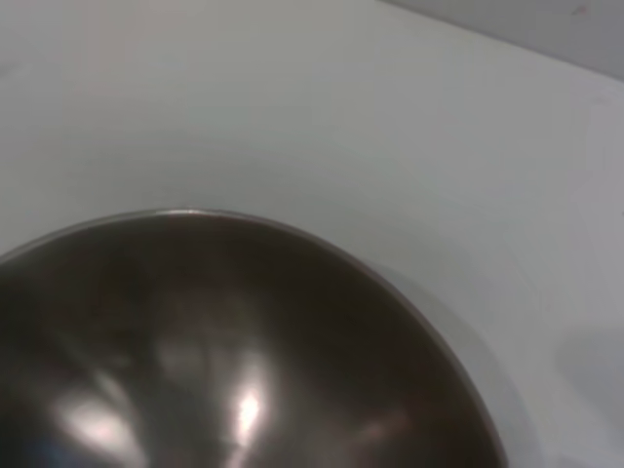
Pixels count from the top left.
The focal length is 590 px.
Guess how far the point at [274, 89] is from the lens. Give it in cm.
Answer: 33.1 cm
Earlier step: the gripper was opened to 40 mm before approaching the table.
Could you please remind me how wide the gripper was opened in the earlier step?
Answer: The gripper was opened to 40 mm.
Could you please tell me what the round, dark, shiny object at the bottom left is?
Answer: A metal bowl
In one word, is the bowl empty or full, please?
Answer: Empty
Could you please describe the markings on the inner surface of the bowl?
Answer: Bright, blurry light reflections
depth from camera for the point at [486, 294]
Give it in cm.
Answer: 26.6 cm
